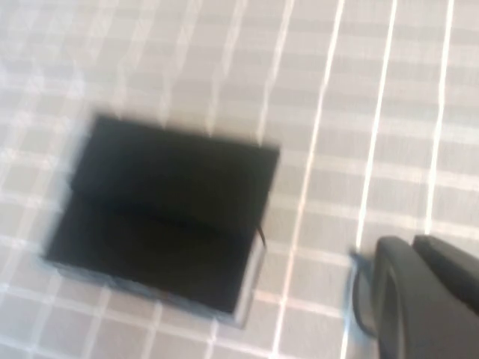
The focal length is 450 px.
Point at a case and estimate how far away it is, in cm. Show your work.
Position in the image: (165, 216)
Edge pixels: (70, 182), (264, 237)
Size in pixels = sqrt((264 - 70)^2 + (237 - 182)^2) = 202 px
True size ≈ 16.5 cm
Depth = focal length * true size / size in pixels = 450 * 16.5 / 202 = 36.8 cm
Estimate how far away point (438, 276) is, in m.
0.10
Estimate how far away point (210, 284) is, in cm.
32.7
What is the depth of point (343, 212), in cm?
37.0
